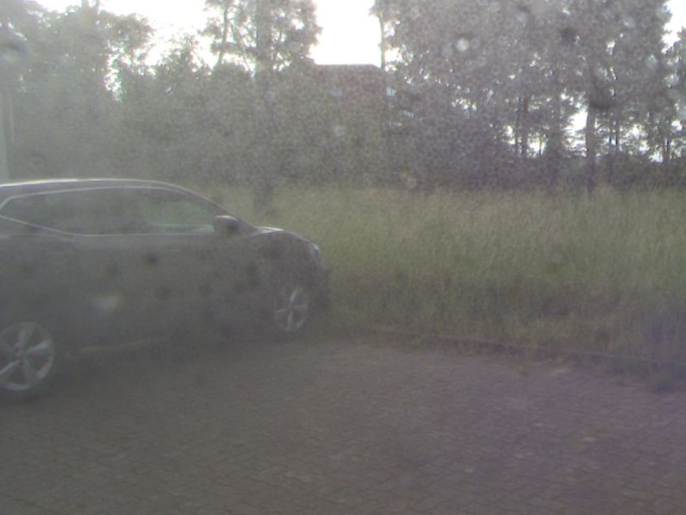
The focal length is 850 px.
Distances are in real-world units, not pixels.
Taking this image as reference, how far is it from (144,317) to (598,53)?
2144 inches

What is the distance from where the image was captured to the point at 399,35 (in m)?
52.7

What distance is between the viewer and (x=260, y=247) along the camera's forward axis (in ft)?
27.7

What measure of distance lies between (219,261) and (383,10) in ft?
149

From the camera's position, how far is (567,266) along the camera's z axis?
30.8 feet

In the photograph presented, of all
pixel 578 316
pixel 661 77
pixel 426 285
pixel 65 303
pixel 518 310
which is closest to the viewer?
pixel 65 303

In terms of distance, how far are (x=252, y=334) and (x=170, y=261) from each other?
185 cm

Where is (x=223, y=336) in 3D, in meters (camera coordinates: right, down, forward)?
(-1.17, 0.76, 9.33)

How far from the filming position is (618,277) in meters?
8.60

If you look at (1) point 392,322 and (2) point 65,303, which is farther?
(1) point 392,322

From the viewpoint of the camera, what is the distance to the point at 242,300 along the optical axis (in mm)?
8291

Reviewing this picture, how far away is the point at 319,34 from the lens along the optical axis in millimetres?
68503

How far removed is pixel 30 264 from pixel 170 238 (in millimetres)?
1235

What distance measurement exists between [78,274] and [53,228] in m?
0.39

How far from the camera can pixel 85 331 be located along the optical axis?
7.20 metres

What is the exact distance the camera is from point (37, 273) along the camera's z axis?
270 inches

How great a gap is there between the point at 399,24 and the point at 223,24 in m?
25.6

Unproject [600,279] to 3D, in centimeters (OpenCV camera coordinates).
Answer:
(302, 27, 970)

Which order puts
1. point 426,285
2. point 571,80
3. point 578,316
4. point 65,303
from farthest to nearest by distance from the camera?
point 571,80
point 426,285
point 578,316
point 65,303

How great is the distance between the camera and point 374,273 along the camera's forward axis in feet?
32.3

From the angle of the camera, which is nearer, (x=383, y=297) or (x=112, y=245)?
(x=112, y=245)

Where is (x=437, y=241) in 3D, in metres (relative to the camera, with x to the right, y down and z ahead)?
(1.31, -0.20, 11.78)
